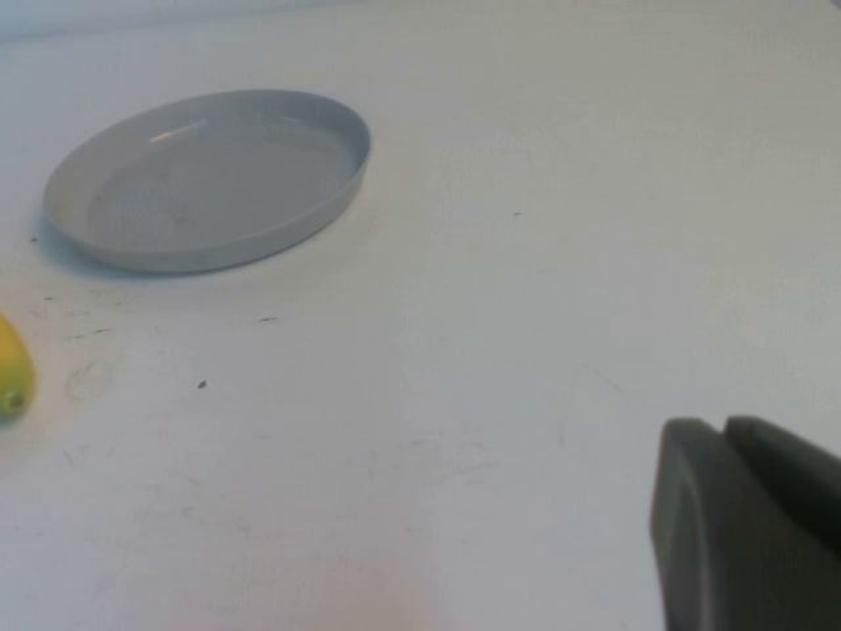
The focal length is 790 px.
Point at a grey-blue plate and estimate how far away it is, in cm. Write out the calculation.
Location: (210, 176)
Opposite edges: (44, 210), (367, 156)
Size in pixels = sqrt((367 - 44)^2 + (210 - 156)^2) = 327 px
True size ≈ 17.6 cm
Depth = focal length * true size / size in pixels = 790 * 17.6 / 327 = 42.5 cm
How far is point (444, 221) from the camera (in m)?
0.418
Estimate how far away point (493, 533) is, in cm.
27.3
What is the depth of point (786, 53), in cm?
56.0
